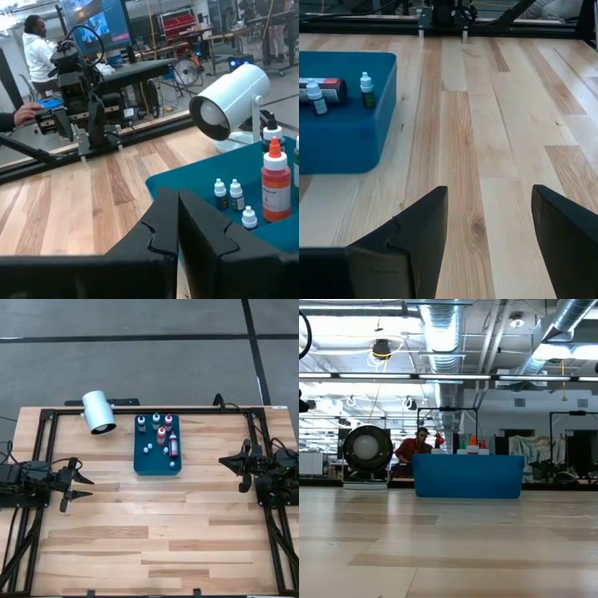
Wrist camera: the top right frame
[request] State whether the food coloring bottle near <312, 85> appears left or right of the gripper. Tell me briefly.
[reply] The answer is left.
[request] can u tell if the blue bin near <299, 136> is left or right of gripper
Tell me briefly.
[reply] Left, that's it.
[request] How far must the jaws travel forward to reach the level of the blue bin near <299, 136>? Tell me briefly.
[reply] Around 14.1 cm forward.
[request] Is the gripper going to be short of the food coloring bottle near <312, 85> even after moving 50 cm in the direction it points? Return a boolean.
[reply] False
